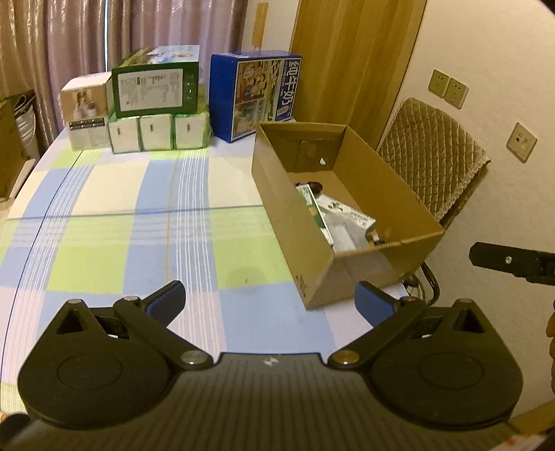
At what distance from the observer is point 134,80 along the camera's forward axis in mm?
457

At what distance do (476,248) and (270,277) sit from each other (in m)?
0.30

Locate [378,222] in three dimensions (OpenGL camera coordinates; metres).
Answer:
(0.220, -0.004, -0.500)

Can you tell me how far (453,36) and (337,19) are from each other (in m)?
0.44

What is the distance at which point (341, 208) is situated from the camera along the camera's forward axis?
482 mm

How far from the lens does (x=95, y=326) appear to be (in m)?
0.06

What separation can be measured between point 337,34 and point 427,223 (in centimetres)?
69.8

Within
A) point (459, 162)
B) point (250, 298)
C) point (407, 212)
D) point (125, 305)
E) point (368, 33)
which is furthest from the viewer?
point (368, 33)

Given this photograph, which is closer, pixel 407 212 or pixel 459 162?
pixel 407 212

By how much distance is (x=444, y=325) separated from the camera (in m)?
0.07

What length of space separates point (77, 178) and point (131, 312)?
586mm

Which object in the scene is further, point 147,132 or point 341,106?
point 341,106

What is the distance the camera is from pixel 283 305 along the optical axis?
0.37 meters

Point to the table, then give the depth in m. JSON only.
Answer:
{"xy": [146, 222], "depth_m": 0.437}

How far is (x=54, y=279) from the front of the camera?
0.31m

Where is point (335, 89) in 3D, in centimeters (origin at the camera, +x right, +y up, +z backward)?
(23.6, 47.7, -84.3)

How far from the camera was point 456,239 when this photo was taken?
2.441 feet

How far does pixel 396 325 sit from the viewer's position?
73mm
